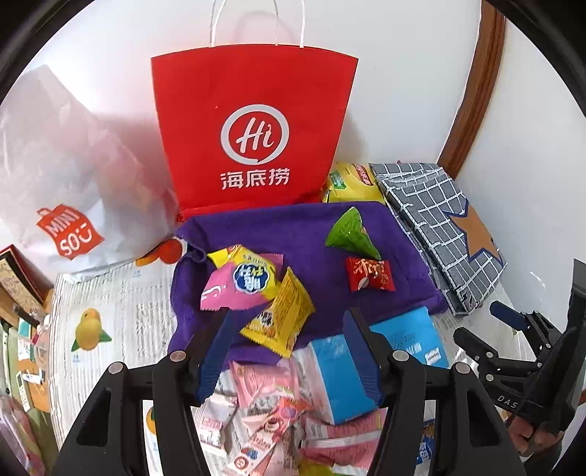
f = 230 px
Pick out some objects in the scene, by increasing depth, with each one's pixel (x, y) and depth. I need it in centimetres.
pink snack bag: [251, 382], 19.8 cm
blue snack bag: [414, 332], 20.8 cm
yellow snack bag: [277, 328], 21.2 cm
red paper bag: [241, 126], 22.8 cm
red snack packet: [362, 273], 29.6 cm
green snack packet: [348, 233], 31.9 cm
purple towel: [299, 232], 35.5 cm
yellow snack bag: [347, 182], 38.7 cm
gray checkered fabric pouch: [430, 208], 40.4 cm

